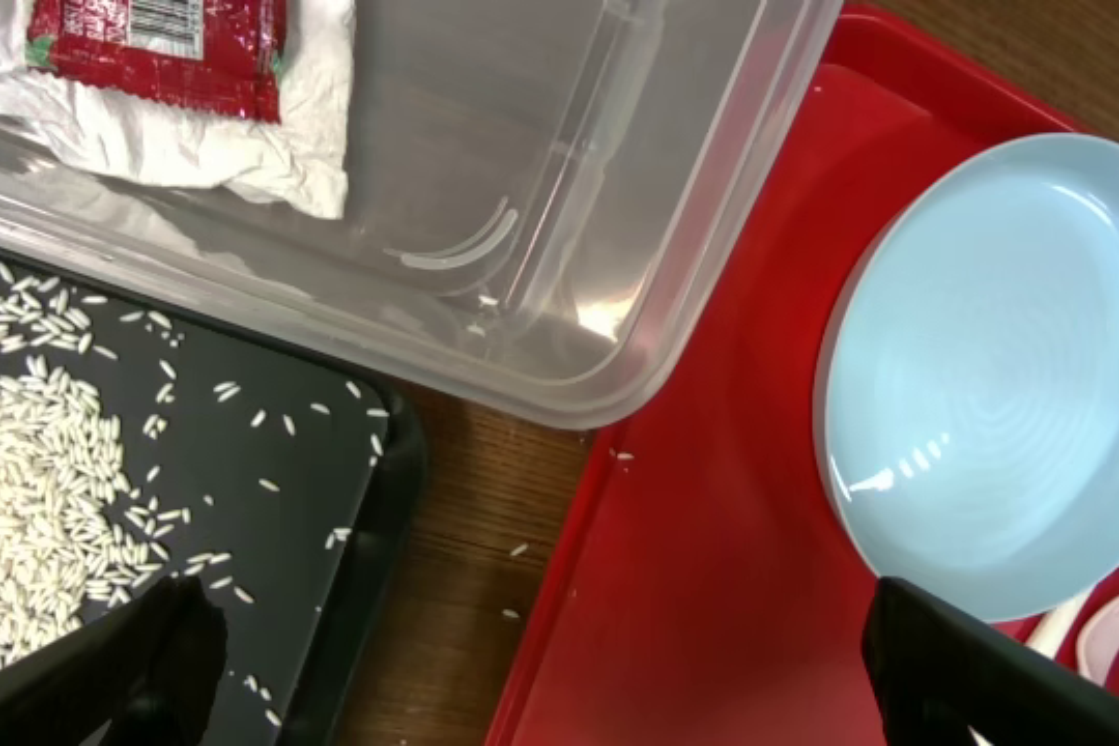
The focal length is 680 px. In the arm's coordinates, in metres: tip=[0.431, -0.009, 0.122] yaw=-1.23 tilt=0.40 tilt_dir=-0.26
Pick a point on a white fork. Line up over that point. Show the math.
White fork: pixel (1103, 639)
Where the gripper would land: (447, 423)
Offset right in the image ≈ 0.292 m
Offset up in the image ≈ -0.109 m
Image right, in the arm's axes = (cos(yaw), sin(yaw)) = (cos(-1.23), sin(-1.23)) = (0.334, -0.942)
Image up, in the arm's axes = (-sin(yaw), cos(yaw)) = (0.942, 0.334)
Move = offset right × image right + offset up × image up = 0.292 × (0.334, -0.942) + (-0.109) × (0.942, 0.334) = (-0.005, -0.311) m
New position = tip + move = (0.431, -0.009) + (-0.005, -0.311) = (0.426, -0.320) m
Length of the move = √((-0.005)² + (-0.311)²) = 0.311 m
Lined up before moving (within 0.02 m)? 0.311 ≥ 0.02, so no
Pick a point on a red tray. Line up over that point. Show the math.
Red tray: pixel (693, 645)
Where the gripper would land: (447, 423)
Offset right in the image ≈ 0.094 m
Offset up in the image ≈ -0.092 m
Image right, in the arm's axes = (cos(yaw), sin(yaw)) = (cos(-1.23), sin(-1.23)) = (0.334, -0.942)
Image up, in the arm's axes = (-sin(yaw), cos(yaw)) = (0.942, 0.334)
Move = offset right × image right + offset up × image up = 0.094 × (0.334, -0.942) + (-0.092) × (0.942, 0.334) = (-0.055, -0.119) m
New position = tip + move = (0.431, -0.009) + (-0.055, -0.119) = (0.376, -0.128) m
Length of the move = √((-0.055)² + (-0.119)²) = 0.131 m
Lined up before moving (within 0.02 m)? 0.131 ≥ 0.02, so no
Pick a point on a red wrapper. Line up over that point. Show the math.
Red wrapper: pixel (185, 52)
Where the gripper would land: (447, 423)
Offset right in the image ≈ -0.069 m
Offset up in the image ≈ 0.104 m
Image right, in the arm's axes = (cos(yaw), sin(yaw)) = (cos(-1.23), sin(-1.23)) = (0.334, -0.942)
Image up, in the arm's axes = (-sin(yaw), cos(yaw)) = (0.942, 0.334)
Move = offset right × image right + offset up × image up = -0.069 × (0.334, -0.942) + 0.104 × (0.942, 0.334) = (0.075, 0.100) m
New position = tip + move = (0.431, -0.009) + (0.075, 0.100) = (0.506, 0.091) m
Length of the move = √(0.075² + 0.100²) = 0.125 m
Lined up before moving (within 0.02 m)? 0.125 ≥ 0.02, so no
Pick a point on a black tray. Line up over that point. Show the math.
Black tray: pixel (316, 583)
Where the gripper would land: (447, 423)
Offset right in the image ≈ -0.043 m
Offset up in the image ≈ -0.053 m
Image right, in the arm's axes = (cos(yaw), sin(yaw)) = (cos(-1.23), sin(-1.23)) = (0.334, -0.942)
Image up, in the arm's axes = (-sin(yaw), cos(yaw)) = (0.942, 0.334)
Move = offset right × image right + offset up × image up = -0.043 × (0.334, -0.942) + (-0.053) × (0.942, 0.334) = (-0.064, 0.023) m
New position = tip + move = (0.431, -0.009) + (-0.064, 0.023) = (0.367, 0.014) m
Length of the move = √((-0.064)² + 0.023²) = 0.068 m
Lined up before moving (within 0.02 m)? 0.068 ≥ 0.02, so no
